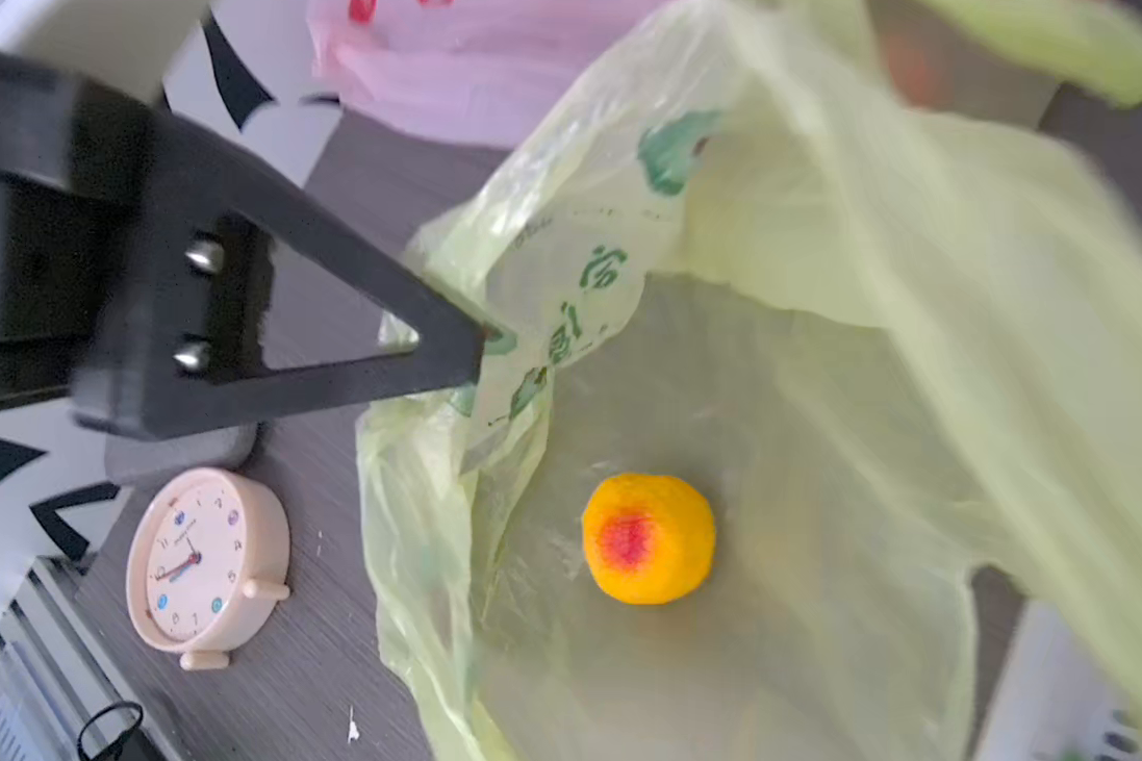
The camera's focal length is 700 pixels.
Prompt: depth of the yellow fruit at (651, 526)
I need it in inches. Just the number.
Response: 13.8

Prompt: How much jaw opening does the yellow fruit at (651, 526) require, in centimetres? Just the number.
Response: 6.8

